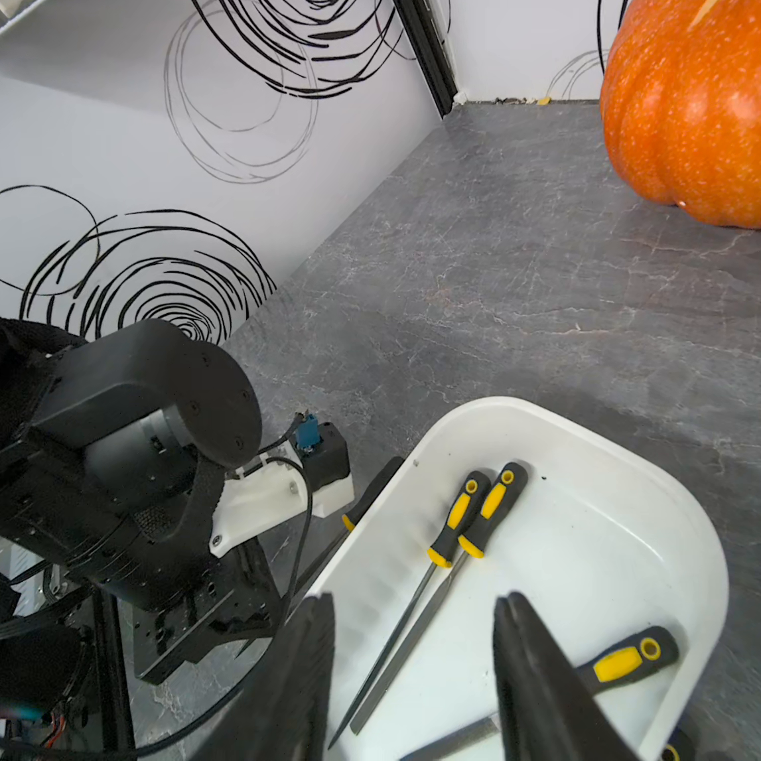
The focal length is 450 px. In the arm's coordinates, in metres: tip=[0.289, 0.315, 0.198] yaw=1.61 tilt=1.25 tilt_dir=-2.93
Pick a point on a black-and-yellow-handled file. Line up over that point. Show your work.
Black-and-yellow-handled file: pixel (511, 483)
Where the gripper would land: (592, 722)
Error right in the picture ≈ -0.017 m
Error up in the picture ≈ 0.113 m
Picture right, in the arm's axes = (cos(yaw), sin(yaw)) = (cos(1.61), sin(1.61)) = (-0.039, 0.999)
Picture up, in the arm's axes = (-sin(yaw), cos(yaw)) = (-0.999, -0.039)
Move = error right × picture right + error up × picture up = -0.017 × (-0.039, 0.999) + 0.113 × (-0.999, -0.039) = (-0.112, -0.021) m
Target = tip + move = (0.289, 0.315) + (-0.112, -0.021) = (0.177, 0.294) m
Length of the move = √((-0.112)² + (-0.021)²) = 0.114 m
Lined up before the move (within 0.02 m)? 0.114 ≥ 0.02, so no
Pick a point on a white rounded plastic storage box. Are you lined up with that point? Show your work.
White rounded plastic storage box: pixel (604, 543)
Where the gripper would land: (592, 722)
Error right in the picture ≈ 0.027 m
Error up in the picture ≈ 0.075 m
Picture right, in the arm's axes = (cos(yaw), sin(yaw)) = (cos(1.61), sin(1.61)) = (-0.039, 0.999)
Picture up, in the arm's axes = (-sin(yaw), cos(yaw)) = (-0.999, -0.039)
Move = error right × picture right + error up × picture up = 0.027 × (-0.039, 0.999) + 0.075 × (-0.999, -0.039) = (-0.076, 0.024) m
Target = tip + move = (0.289, 0.315) + (-0.076, 0.024) = (0.213, 0.339) m
Length of the move = √((-0.076)² + 0.024²) = 0.080 m
Lined up (within 0.02 m)? 0.080 ≥ 0.02, so no
